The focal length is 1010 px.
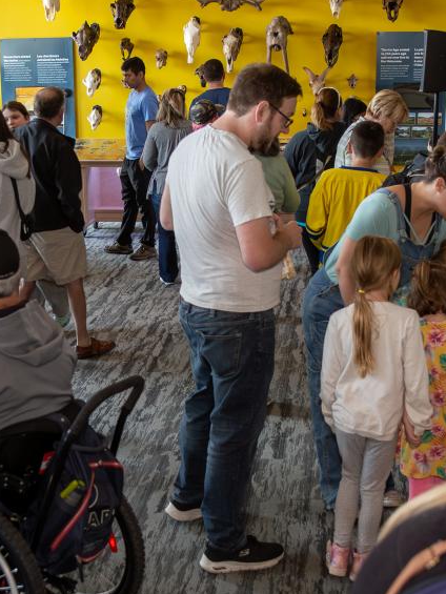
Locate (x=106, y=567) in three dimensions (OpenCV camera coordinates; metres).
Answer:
(-0.41, 0.95, 3.47)

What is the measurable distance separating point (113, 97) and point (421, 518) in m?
10.1

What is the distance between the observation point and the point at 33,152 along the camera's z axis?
227 inches

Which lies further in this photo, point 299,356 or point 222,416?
point 299,356

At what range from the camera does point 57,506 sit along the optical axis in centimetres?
274

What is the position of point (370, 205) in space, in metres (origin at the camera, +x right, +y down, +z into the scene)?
(0.51, -0.32, 3.62)

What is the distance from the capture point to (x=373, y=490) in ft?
11.4

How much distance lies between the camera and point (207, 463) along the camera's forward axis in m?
3.56

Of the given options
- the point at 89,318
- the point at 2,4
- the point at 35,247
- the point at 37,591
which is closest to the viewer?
the point at 37,591

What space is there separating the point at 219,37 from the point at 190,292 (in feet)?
25.8

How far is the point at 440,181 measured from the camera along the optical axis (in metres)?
3.67

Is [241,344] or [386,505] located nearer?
[241,344]

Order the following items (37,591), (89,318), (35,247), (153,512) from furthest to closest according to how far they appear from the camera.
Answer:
1. (89,318)
2. (35,247)
3. (153,512)
4. (37,591)

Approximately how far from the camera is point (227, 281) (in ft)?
10.7

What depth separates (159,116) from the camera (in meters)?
7.82

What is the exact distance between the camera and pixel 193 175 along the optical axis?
3.26 m

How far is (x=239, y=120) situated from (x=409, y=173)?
170cm

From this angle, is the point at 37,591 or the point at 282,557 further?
the point at 282,557

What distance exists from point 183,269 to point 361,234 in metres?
0.64

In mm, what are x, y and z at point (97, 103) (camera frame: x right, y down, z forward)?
(-1358, -2073, 11030)

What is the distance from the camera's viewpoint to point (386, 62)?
1060 centimetres

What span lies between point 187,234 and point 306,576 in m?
1.31

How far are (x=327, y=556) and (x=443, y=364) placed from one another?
33.5 inches
